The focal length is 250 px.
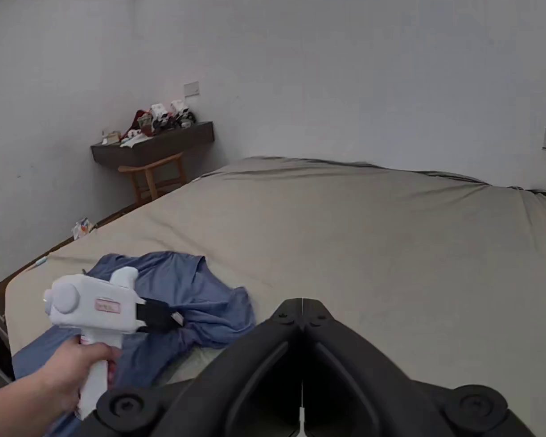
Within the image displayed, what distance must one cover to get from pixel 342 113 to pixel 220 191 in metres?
0.697

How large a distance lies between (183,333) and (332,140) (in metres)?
1.133

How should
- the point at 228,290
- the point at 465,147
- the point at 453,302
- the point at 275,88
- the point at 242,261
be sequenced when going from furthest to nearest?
the point at 275,88, the point at 465,147, the point at 242,261, the point at 228,290, the point at 453,302

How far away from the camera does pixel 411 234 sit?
644mm

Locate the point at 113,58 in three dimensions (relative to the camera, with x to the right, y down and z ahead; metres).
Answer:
(-1.421, -1.319, 1.624)

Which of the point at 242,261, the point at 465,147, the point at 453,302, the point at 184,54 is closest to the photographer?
the point at 453,302

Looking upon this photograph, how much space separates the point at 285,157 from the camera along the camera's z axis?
1453mm

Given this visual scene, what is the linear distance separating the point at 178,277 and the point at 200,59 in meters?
1.509

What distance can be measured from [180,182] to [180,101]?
0.584 m

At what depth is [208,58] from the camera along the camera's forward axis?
4.671 ft

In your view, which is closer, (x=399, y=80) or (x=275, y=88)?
(x=399, y=80)

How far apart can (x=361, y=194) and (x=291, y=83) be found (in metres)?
0.737

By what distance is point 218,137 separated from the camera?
5.518 feet

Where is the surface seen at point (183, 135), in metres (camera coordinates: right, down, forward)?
(-0.568, -0.505, 1.479)

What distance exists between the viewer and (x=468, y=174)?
92.3cm

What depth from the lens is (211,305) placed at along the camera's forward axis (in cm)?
47.5

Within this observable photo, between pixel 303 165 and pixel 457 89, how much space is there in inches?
33.03

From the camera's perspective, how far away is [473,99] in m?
0.765

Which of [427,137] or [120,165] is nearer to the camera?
[427,137]

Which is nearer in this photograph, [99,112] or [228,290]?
[228,290]

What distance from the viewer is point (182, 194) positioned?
1.124 meters

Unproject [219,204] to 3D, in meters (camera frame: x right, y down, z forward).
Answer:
(-0.213, -0.055, 0.985)

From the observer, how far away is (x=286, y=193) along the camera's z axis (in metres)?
1.004
